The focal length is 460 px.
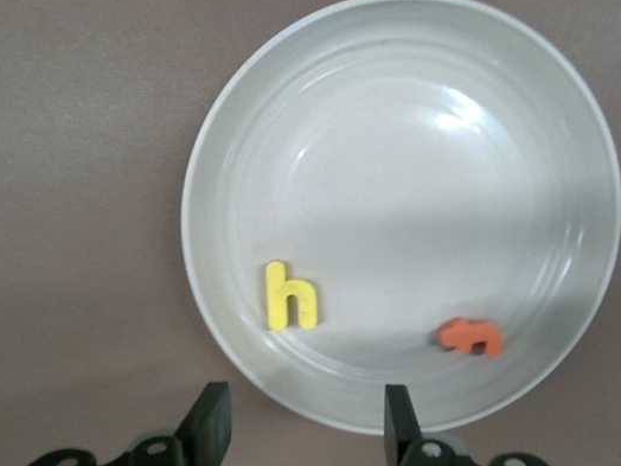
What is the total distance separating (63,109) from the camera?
0.721 ft

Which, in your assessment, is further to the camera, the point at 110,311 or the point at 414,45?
the point at 110,311

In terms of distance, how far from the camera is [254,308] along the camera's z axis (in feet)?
0.728

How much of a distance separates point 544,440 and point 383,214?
157 mm

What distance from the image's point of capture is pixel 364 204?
220mm

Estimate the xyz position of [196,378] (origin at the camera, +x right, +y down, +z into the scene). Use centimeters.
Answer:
(-5.8, 7.5, 23.8)

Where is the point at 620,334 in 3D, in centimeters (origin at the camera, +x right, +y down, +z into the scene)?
(16.7, 5.5, 23.3)

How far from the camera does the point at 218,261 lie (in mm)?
212

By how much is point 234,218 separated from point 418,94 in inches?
4.06

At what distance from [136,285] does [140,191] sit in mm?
46

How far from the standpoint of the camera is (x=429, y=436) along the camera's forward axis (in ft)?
0.404

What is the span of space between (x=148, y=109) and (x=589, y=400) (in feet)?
0.896

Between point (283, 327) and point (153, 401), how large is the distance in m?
0.082

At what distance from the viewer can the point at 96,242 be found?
22.8 cm

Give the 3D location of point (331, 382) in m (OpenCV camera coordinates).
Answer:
(0.011, 0.074, 0.226)

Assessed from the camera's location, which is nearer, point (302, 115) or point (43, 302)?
point (302, 115)

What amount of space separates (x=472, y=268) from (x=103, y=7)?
21.1cm

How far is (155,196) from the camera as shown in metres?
0.225

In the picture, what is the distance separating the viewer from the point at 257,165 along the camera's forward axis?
0.212m

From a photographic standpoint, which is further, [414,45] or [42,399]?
[42,399]

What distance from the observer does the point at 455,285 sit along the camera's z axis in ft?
0.740
